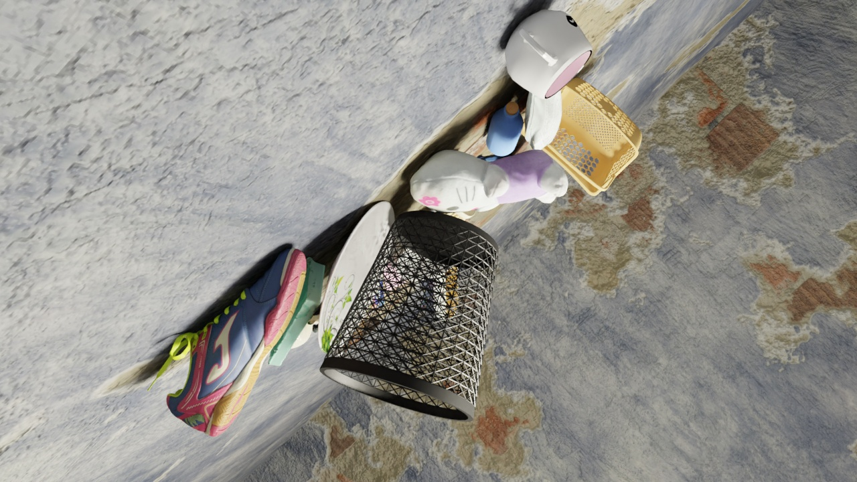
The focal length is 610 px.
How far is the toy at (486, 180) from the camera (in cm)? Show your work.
Edge pixels: (409, 181), (568, 181)
Real size ~ 21.9 cm
Size in pixels = 568 - 409 = 159 px
Distance from the camera = focal length * real size / size in pixels = 610 * 21.9 / 159 = 84.0 cm
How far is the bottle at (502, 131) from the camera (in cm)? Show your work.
Edge pixels: (514, 97), (497, 156)
Real size ~ 9.1 cm
Size in pixels = sqrt((514 - 497)**2 + (156 - 97)**2) = 61 px
Distance from the camera = focal length * real size / size in pixels = 610 * 9.1 / 61 = 91.0 cm
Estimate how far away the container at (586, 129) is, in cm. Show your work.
Edge pixels: (556, 94), (629, 165)
Real size ~ 17.6 cm
Size in pixels = sqrt((629 - 556)**2 + (165 - 94)**2) = 102 px
Distance from the camera = focal length * real size / size in pixels = 610 * 17.6 / 102 = 105.3 cm
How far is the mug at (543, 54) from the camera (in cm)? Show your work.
Edge pixels: (575, 21), (514, 82)
Real size ~ 9.4 cm
Size in pixels = sqrt((575 - 514)**2 + (82 - 21)**2) = 86 px
Distance from the camera = focal length * real size / size in pixels = 610 * 9.4 / 86 = 66.7 cm
